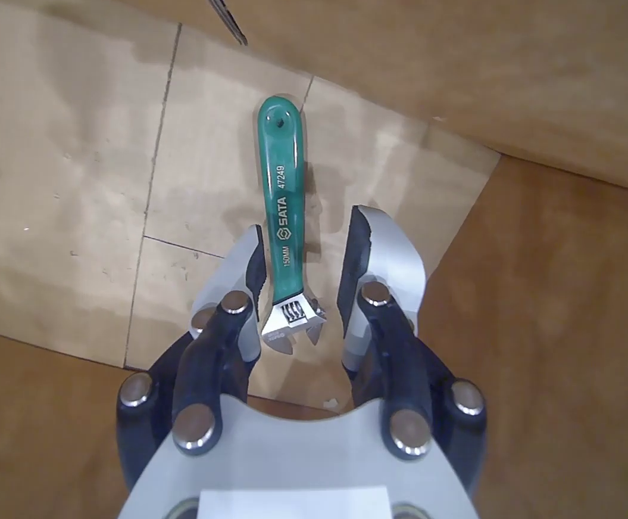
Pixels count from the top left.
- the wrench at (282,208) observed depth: 14.7 centimeters
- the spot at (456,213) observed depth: 16.4 centimeters
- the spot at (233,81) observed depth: 12.5 centimeters
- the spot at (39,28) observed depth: 10.8 centimeters
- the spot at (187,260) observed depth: 17.0 centimeters
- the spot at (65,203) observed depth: 15.0 centimeters
